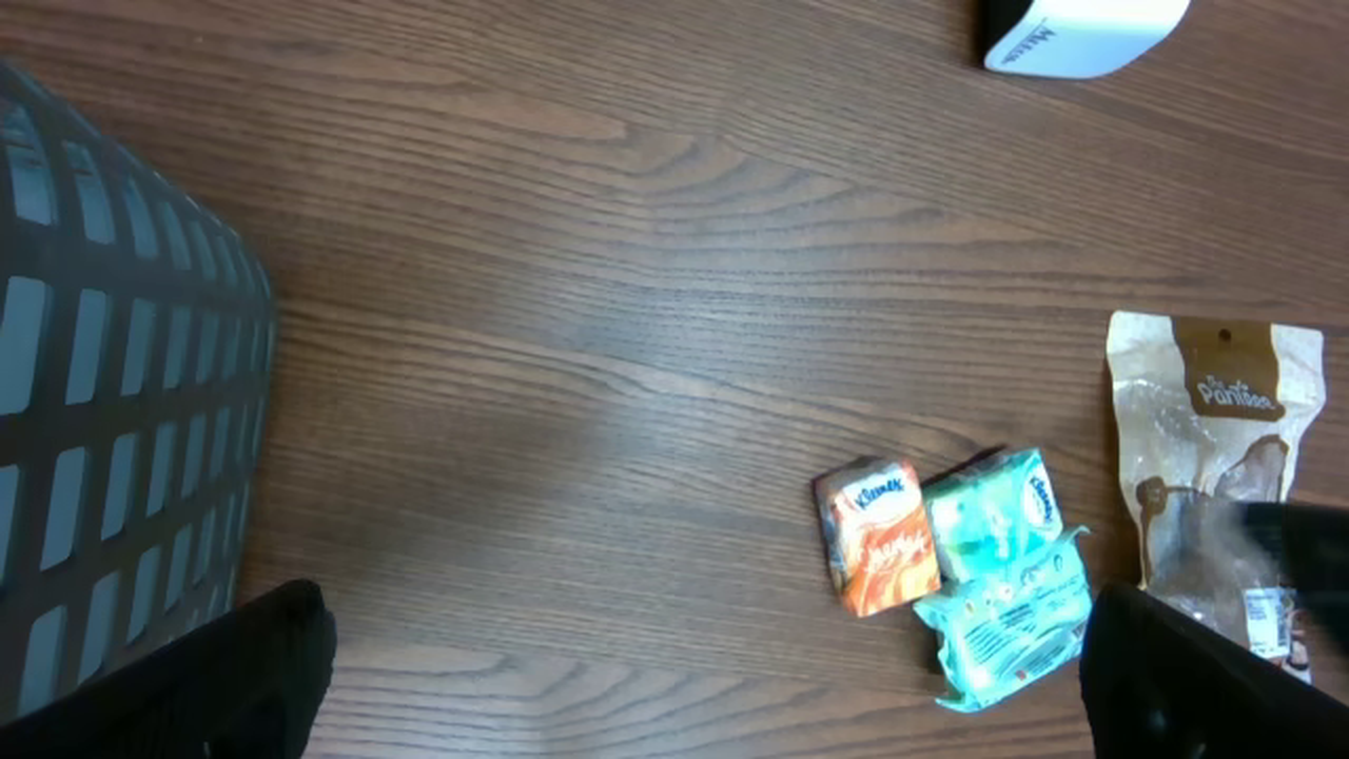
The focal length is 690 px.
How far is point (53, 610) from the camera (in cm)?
15.3
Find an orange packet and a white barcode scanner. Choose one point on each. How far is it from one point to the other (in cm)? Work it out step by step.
Orange packet: at (869, 496), depth ≈ 36.2 cm
White barcode scanner: at (1057, 39), depth ≈ 36.6 cm
Gap in the image plane ≈ 26.7 cm
Depth gap = 36.6 − 36.2 = 0.4 cm
Distance = √(gap in the image plane² + depth gap²) = √(26.7² + 0.4²) = 26.7 cm
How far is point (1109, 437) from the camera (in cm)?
42.6
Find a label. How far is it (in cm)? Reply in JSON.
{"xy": [1267, 614], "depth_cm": 40.0}
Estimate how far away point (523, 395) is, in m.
0.353
